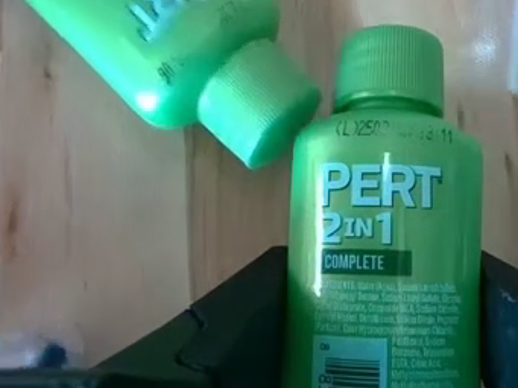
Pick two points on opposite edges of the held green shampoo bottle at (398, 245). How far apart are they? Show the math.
Actual size ≈ 3.4 cm
Edge pixels: (289, 244), (479, 246)
Apparent size = sqrt((479 - 289)^2 + (246 - 244)^2) = 190 px
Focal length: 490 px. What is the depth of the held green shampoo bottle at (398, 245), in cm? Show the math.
Distance = focal length * actual size / apparent size = 490 * 3.4 / 190 = 8.8 cm
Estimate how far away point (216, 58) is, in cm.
9.2
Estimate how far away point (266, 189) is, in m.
0.108
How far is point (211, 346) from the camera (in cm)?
6.5
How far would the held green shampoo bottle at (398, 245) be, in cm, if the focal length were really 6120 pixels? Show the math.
Distance = focal length * actual size / apparent size = 6120 * 3.4 / 190 = 109.5 cm
